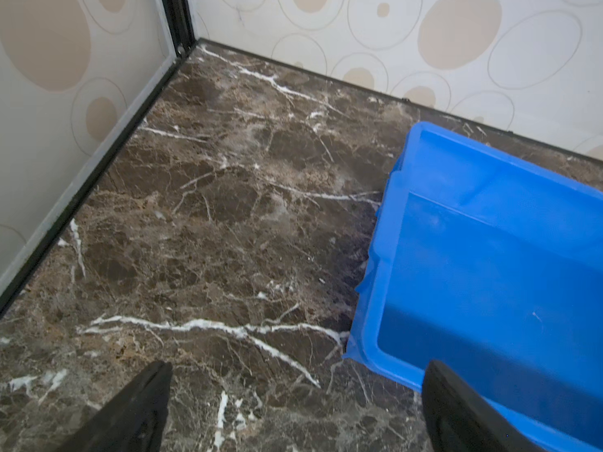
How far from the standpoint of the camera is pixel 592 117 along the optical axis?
45.5 cm

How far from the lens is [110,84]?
1.240ft

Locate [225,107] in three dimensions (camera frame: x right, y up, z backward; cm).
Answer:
(-11.3, 16.6, -40.5)

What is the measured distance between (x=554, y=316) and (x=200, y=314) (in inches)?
15.69

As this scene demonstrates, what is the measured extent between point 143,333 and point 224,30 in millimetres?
469

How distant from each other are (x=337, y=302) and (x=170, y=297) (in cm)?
17.6

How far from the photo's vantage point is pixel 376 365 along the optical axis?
0.629ft

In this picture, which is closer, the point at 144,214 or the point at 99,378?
the point at 99,378

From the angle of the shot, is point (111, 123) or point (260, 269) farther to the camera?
point (111, 123)

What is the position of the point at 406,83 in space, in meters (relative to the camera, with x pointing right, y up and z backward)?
(0.181, 0.232, -0.478)

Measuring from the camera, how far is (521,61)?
416 mm

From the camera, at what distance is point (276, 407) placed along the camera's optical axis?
0.841ft

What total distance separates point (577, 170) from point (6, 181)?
2.535 feet

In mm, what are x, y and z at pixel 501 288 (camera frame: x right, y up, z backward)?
(235, -68, -332)

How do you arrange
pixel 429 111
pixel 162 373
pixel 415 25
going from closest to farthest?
pixel 162 373
pixel 415 25
pixel 429 111

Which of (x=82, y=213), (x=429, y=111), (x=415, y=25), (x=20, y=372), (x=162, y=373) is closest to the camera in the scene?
(x=162, y=373)

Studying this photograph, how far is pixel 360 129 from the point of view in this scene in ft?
1.39

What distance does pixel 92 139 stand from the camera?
375mm

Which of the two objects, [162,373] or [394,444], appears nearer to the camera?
[162,373]

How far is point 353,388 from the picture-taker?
0.27 meters

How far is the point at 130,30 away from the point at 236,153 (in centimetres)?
23.4

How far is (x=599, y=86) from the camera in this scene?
1.380 feet

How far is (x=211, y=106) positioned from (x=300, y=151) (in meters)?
0.15
